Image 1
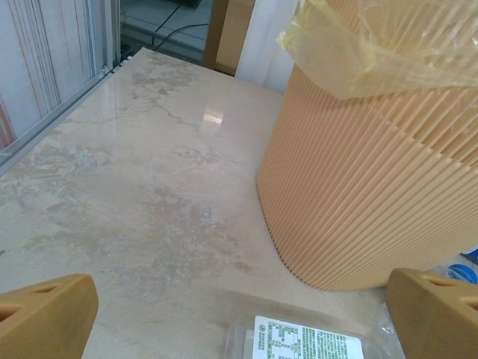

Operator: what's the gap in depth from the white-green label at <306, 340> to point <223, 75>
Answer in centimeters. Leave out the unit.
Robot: 35.1
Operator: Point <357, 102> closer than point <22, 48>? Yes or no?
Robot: Yes.
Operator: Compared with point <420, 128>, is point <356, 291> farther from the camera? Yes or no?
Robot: Yes.
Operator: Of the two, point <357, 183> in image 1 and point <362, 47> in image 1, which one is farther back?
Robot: point <357, 183> in image 1
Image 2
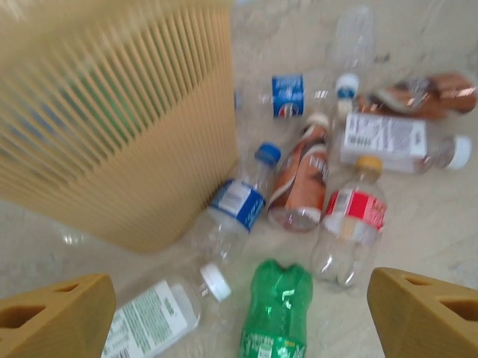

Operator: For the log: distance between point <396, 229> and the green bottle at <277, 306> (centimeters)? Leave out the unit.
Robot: 17.6
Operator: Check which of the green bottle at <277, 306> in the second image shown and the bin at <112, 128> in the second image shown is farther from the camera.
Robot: green bottle
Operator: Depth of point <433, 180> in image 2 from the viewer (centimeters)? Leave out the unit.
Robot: 36.5
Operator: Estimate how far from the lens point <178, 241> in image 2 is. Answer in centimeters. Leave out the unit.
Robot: 36.3
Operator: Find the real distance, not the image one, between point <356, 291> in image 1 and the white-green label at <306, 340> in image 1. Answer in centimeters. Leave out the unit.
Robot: 11.8
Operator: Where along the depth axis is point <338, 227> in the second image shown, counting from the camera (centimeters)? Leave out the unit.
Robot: 29.2
